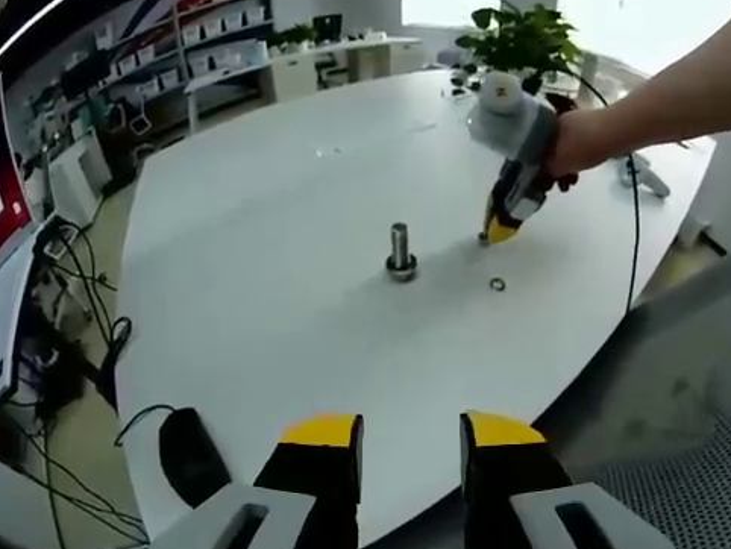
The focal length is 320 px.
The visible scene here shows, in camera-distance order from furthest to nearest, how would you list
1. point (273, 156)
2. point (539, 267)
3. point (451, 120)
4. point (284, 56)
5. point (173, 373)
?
point (284, 56) > point (451, 120) > point (273, 156) > point (539, 267) > point (173, 373)

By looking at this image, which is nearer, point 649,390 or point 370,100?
point 649,390

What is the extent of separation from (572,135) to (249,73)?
543.4 cm

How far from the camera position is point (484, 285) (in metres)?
0.35

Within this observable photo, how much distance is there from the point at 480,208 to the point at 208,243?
0.43 m

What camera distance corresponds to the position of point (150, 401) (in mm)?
292

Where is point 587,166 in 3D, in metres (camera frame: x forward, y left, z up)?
(0.237, -0.206, 0.104)

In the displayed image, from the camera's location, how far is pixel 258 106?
3939 millimetres

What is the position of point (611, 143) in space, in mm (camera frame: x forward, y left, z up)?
(204, -214, 119)

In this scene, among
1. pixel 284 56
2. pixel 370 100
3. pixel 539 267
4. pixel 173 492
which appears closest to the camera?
pixel 173 492

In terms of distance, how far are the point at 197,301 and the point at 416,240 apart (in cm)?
30.6

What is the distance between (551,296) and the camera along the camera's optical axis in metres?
0.33

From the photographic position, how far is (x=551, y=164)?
258mm

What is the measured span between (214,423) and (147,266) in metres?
0.33

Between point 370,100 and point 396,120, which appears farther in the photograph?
point 370,100

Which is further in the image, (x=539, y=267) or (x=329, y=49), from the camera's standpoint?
(x=329, y=49)

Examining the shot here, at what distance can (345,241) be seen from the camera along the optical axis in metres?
0.43

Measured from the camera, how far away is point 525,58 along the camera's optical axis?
28.76 inches

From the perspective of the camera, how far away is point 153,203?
61.9 cm

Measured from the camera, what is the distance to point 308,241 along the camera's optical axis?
44.5cm

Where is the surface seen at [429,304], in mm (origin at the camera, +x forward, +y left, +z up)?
(345, -70, -32)

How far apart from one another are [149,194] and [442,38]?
396.9 centimetres

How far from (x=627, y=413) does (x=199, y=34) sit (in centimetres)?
612.1
